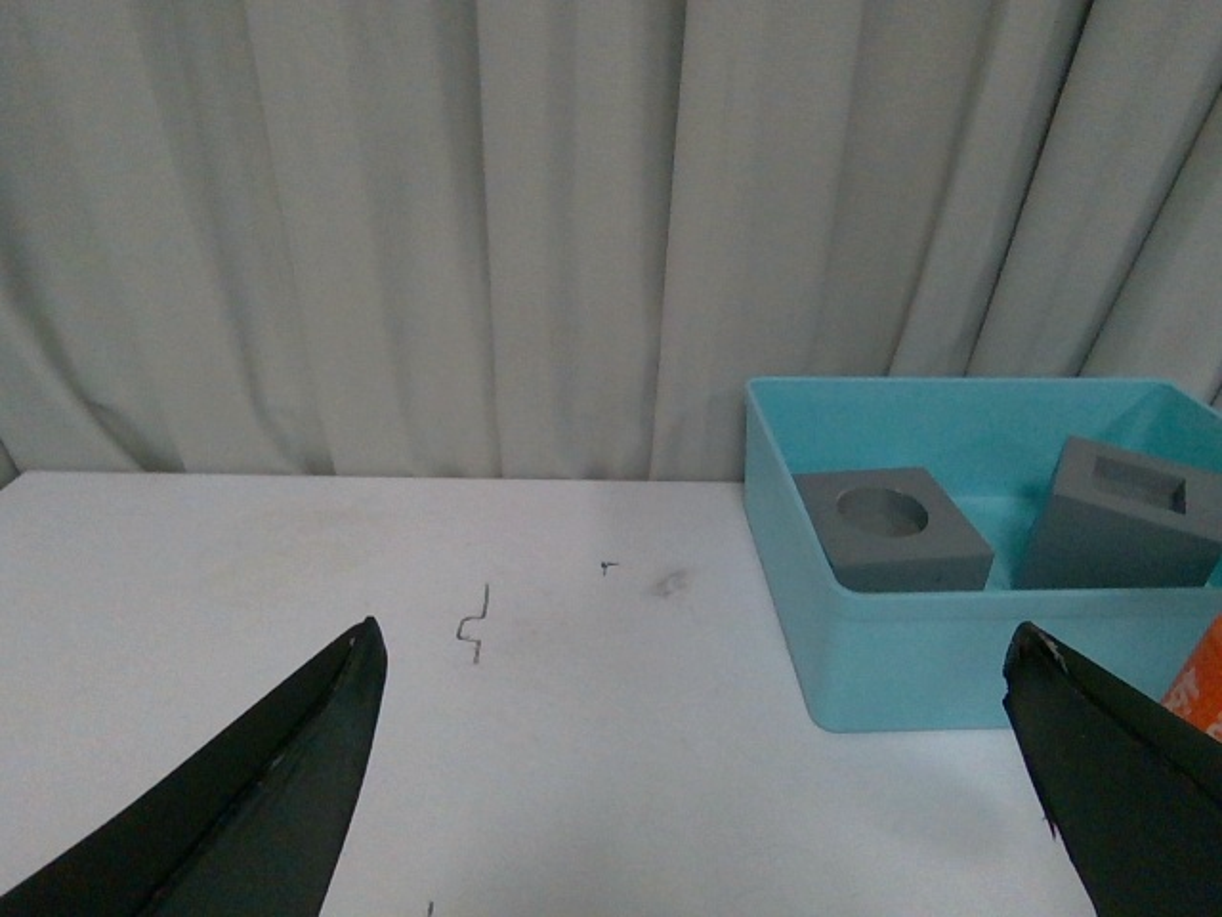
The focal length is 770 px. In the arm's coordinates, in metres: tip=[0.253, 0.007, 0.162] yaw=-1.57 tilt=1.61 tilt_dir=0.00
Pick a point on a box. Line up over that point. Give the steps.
Box: at (879, 660)
Spot straight below the gripper: below the picture
Offset right in the picture ≈ 0.126 m
Offset up in the picture ≈ 0.201 m
Picture right, in the arm's axes = (cos(yaw), sin(yaw)) = (cos(-1.57), sin(-1.57)) = (0.001, -1.000)
Picture up, in the arm's axes = (-sin(yaw), cos(yaw)) = (1.000, 0.001)
Move = offset right * picture right + offset up * picture up = 0.126 * (0.001, -1.000) + 0.201 * (1.000, 0.001) = (0.201, -0.126) m
Target = tip + move = (0.253, 0.007) + (0.201, -0.126) = (0.454, -0.119) m
Length of the move = sqrt(0.201^2 + (-0.126)^2) = 0.237 m
Lined up already (within 0.02 m)? 0.237 >= 0.02, so no
